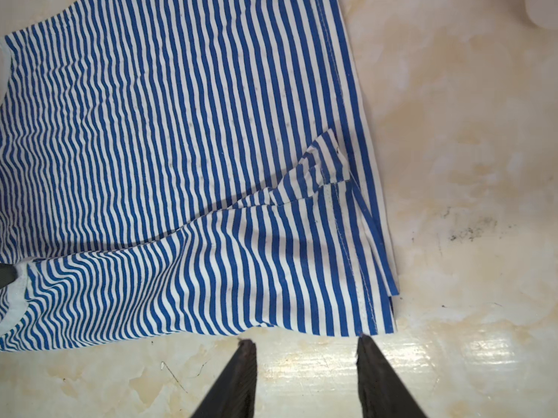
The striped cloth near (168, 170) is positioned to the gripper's left.
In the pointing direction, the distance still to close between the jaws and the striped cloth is 6 inches.
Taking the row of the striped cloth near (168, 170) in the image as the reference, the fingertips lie below it.
